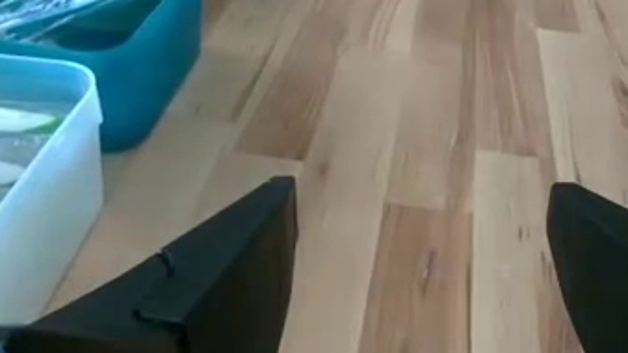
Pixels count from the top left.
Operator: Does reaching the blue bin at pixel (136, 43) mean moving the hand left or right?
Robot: left
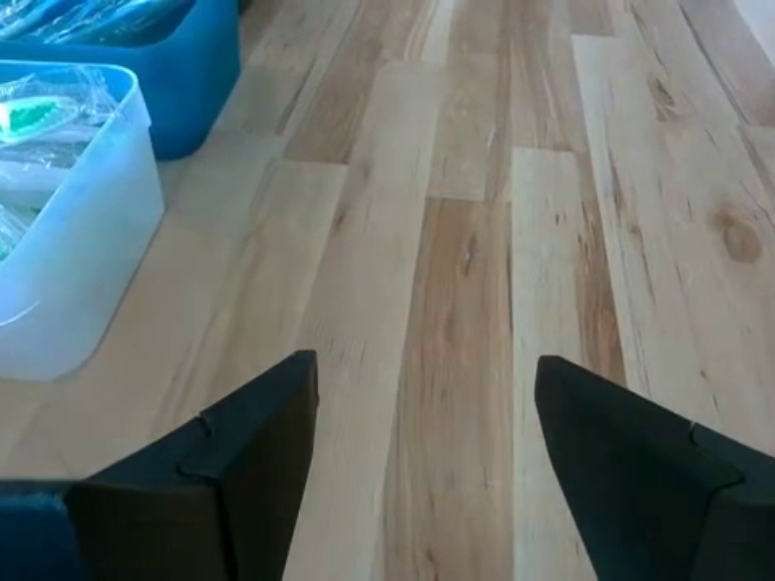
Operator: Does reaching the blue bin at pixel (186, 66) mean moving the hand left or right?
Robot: left
